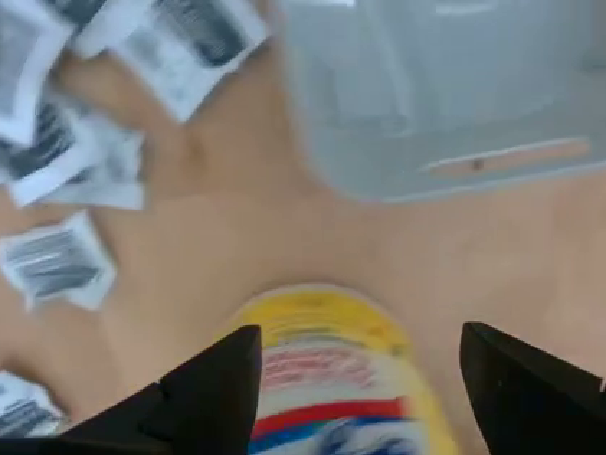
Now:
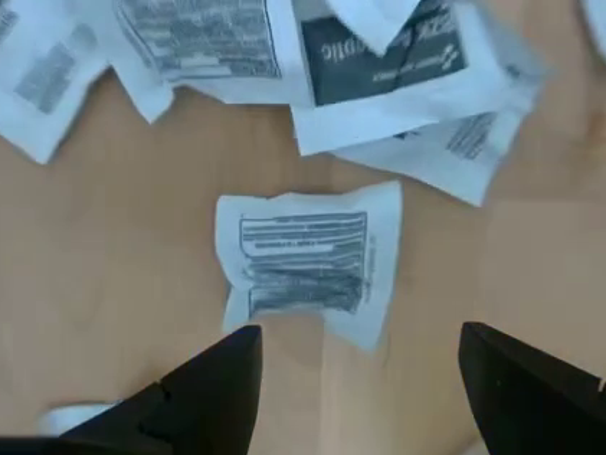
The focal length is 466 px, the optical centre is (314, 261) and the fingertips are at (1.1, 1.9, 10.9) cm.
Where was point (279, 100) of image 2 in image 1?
out of view
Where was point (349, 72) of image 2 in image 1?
[26, 159]
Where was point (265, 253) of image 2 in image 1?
[27, 265]
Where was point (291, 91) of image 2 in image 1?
out of view
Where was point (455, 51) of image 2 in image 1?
[64, 136]
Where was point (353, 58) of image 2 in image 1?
[22, 152]
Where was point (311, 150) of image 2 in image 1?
[23, 204]
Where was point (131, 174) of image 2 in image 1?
out of view
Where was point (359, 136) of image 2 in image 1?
[42, 190]
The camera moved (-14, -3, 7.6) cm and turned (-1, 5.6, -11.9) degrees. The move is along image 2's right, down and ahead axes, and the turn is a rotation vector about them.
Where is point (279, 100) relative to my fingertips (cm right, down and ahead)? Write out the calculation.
Match in image 1: out of view, so can't triangulate
Estimated depth: about 11.1 cm
Right of the camera = (x - centre x) * depth / focal length = (279 - 314) * 11.1 / 466 = -0.8 cm
Down from the camera = (y - centre y) * depth / focal length = (100 - 261) * 11.1 / 466 = -3.8 cm
From the fingertips = (right, down, depth) - fingertips = (-0.8, -3.8, 11.1) - (1.1, 1.9, 10.9) = (-1.9, -5.7, 0.2) cm
Is that point where the fingertips would close? no
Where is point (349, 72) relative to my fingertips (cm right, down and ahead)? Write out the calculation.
Match in image 1: (26, 159)
Lens distortion: small
Without the rotation = (26, 159) rotated by (1, -5.6, 11.9) degrees = (-12, 77)
Disparity in x = -12 - 349 = -361 px
Pixels from centre = -12 - 314 = -326 px
Depth = (focal length * move right - pixels from centre * move ahead) / disparity = (466 * (-14) - (-326) * 7.6) / (-361) = (-6524 - (-2477.6)) / (-361) = -4046.4 / (-361) = 11.2 cm
Right of the camera = (x - centre x) * depth / focal length = (349 - 314) * 11.2 / 466 = 0.8 cm
Down from the camera = (y - centre y) * depth / focal length = (72 - 261) * 11.2 / 466 = -4.5 cm
From the fingertips = (right, down, depth) - fingertips = (0.8, -4.5, 11.2) - (1.1, 1.9, 10.9) = (-0.3, -6.4, 0.3) cm
Is that point where the fingertips would close? no
